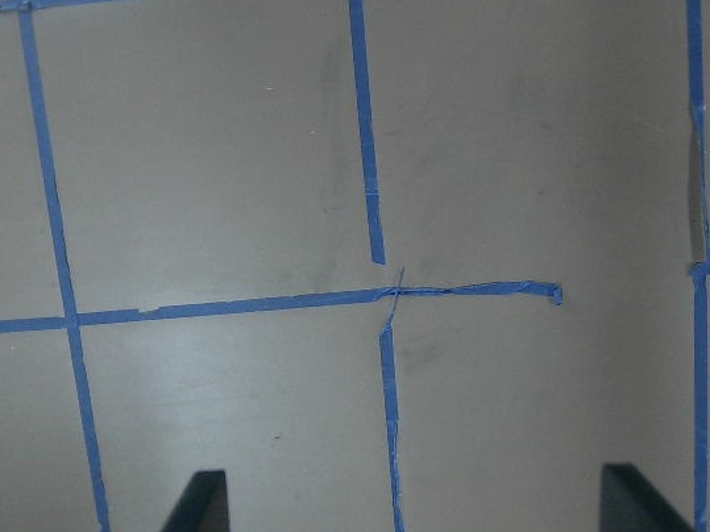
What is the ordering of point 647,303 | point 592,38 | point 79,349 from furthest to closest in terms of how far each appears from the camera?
point 79,349 > point 647,303 > point 592,38

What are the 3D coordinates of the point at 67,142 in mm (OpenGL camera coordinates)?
(-215, 93, -461)

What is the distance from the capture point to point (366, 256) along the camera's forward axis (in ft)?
1.516

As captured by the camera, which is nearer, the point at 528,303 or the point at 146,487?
the point at 528,303

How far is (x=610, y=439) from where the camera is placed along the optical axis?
1.555 feet

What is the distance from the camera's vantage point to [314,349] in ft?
1.562

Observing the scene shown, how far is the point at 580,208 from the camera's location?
17.60 inches

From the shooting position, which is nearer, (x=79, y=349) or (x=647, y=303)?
(x=647, y=303)

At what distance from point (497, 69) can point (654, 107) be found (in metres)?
0.115

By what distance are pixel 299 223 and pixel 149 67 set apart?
157 millimetres

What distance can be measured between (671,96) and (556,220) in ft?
0.385

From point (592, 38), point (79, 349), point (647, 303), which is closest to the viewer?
point (592, 38)

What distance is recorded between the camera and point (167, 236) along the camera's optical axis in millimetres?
468

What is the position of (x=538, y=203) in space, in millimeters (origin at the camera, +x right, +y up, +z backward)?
(135, 46, -448)

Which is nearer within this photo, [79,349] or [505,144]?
[505,144]

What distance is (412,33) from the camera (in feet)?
1.424

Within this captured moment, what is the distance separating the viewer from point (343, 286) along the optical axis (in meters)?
0.467

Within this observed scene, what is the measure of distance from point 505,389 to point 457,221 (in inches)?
5.33

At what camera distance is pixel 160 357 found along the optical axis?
48.4 centimetres

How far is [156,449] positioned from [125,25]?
327mm

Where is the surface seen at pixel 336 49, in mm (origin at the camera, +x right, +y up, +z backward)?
(-13, 156, -439)

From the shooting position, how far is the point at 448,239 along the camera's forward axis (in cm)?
45.6

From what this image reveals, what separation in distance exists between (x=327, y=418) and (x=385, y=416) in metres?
0.046
